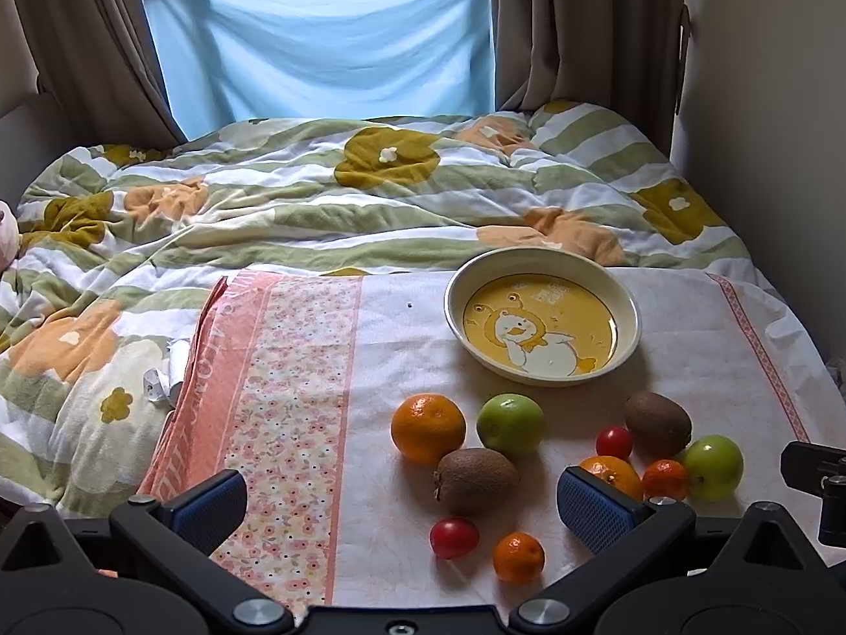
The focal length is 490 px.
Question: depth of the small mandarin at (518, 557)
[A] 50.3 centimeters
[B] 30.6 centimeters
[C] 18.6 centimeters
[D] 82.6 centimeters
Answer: [B]

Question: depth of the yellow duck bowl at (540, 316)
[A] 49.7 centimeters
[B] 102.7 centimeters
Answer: [A]

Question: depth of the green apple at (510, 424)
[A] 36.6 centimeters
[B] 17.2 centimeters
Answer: [A]

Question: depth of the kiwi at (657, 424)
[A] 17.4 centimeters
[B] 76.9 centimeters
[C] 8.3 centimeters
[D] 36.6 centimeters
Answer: [D]

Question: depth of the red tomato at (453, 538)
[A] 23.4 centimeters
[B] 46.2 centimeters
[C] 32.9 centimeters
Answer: [C]

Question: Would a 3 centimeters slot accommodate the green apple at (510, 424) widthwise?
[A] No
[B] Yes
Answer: [A]

